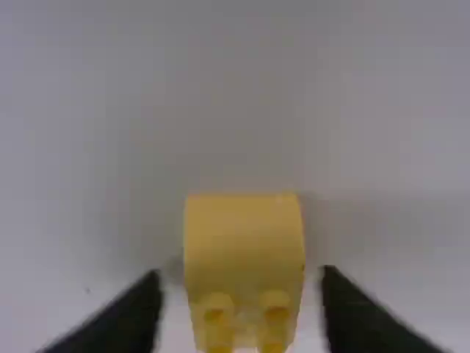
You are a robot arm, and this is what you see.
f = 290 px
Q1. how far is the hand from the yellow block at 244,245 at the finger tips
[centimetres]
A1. 2.7 cm

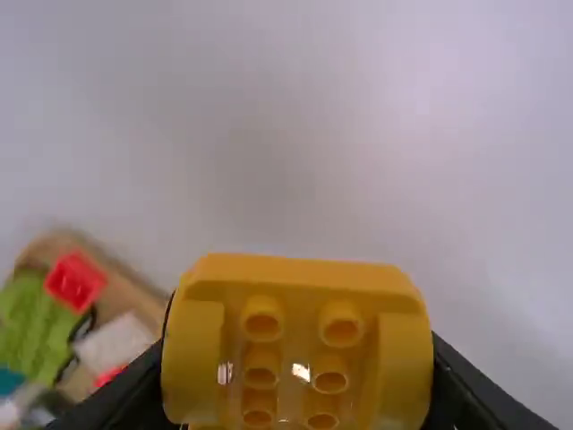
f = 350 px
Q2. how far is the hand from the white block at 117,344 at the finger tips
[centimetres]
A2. 23.0 cm

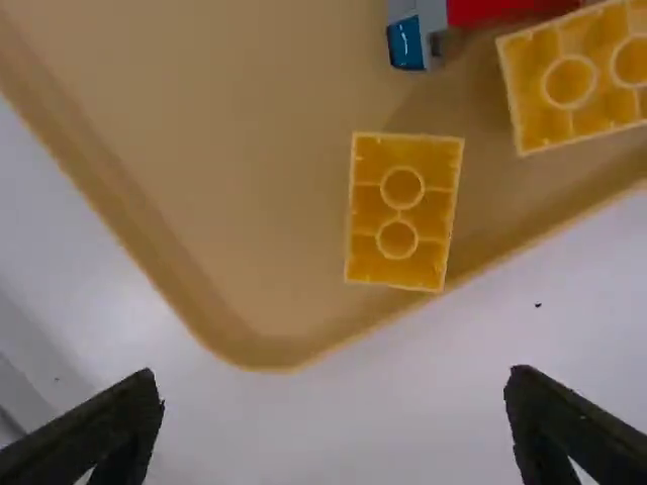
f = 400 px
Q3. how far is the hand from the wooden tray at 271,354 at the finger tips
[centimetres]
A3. 8.2 cm

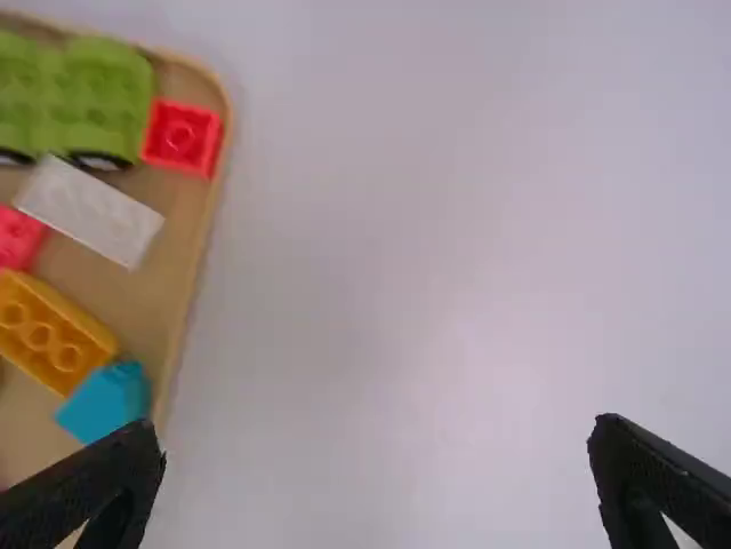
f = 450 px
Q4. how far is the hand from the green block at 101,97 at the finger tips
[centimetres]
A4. 22.2 cm

